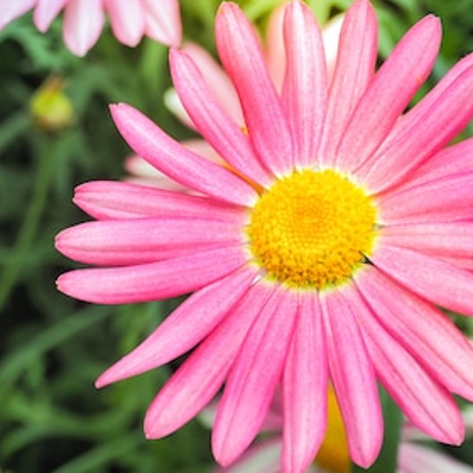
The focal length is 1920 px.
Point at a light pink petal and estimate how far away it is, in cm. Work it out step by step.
Location: (151, 277)
Edge pixels: (61, 289), (244, 264)
Apparent size = √((244 − 61)² + (289 − 264)²) = 185 px
Physical size ≈ 2.1 cm
Depth = focal length × physical size ÷ apparent size = 1920 × 2.1 ÷ 185 = 21.8 cm
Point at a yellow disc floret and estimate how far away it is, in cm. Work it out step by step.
Location: (313, 228)
Edge pixels: (252, 252), (374, 205)
Apparent size = √((374 − 252)² + (252 − 205)²) = 131 px
Physical size ≈ 1.5 cm
Depth = focal length × physical size ÷ apparent size = 1920 × 1.5 ÷ 131 = 22.0 cm
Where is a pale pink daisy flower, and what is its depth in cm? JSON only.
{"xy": [321, 240], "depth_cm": 22.5}
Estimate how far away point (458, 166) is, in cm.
21.8
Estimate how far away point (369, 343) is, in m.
0.22
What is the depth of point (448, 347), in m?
0.21
